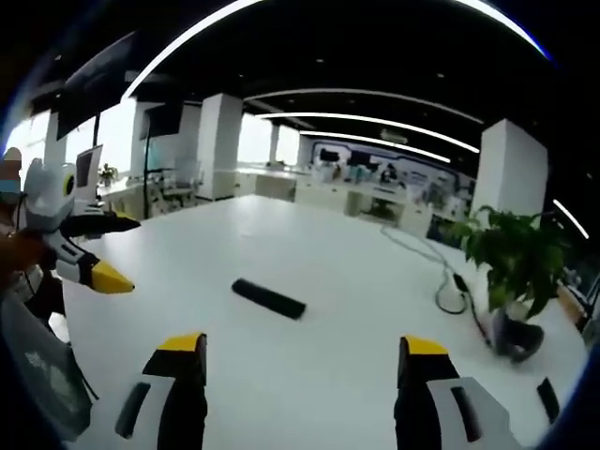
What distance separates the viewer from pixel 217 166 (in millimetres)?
3620

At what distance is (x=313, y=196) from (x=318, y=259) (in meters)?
2.42

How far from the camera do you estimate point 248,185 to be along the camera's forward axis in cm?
337.5

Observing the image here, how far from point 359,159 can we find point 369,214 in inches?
78.89

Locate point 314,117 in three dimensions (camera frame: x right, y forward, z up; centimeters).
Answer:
(36.4, 465.6, 338.1)

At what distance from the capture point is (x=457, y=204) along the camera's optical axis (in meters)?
2.51

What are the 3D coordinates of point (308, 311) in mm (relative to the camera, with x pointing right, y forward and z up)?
(14, 349, -129)

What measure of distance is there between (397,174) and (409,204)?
220.2 centimetres

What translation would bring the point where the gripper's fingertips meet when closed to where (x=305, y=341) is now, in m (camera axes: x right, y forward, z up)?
(-0.005, 0.153, -0.100)

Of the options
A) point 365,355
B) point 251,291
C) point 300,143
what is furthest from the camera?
point 300,143

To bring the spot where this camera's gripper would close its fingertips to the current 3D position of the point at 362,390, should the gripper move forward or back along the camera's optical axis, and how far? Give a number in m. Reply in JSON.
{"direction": "forward", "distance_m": 0.075}

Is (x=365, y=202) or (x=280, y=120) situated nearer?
(x=365, y=202)

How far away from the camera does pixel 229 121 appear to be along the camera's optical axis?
342.9 cm

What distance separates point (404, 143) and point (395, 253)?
4.87 m

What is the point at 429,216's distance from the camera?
2.25 m

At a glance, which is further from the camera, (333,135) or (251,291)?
(333,135)

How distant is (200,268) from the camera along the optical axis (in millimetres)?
418

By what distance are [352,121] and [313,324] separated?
5419 millimetres

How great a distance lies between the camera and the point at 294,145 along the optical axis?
194.92 inches

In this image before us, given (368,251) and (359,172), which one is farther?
(359,172)

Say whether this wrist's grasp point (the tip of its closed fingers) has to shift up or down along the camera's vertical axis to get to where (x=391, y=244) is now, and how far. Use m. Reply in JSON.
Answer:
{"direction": "up", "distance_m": 0.044}

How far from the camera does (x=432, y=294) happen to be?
430mm

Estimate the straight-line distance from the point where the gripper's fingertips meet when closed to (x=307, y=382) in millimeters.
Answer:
155

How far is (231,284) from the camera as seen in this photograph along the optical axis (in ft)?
1.27

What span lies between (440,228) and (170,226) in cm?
332.2

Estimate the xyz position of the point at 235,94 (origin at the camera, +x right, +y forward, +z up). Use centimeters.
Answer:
(-140.4, 323.1, 316.8)

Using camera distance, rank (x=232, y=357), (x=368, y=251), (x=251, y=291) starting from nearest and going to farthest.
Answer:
(x=232, y=357) → (x=251, y=291) → (x=368, y=251)
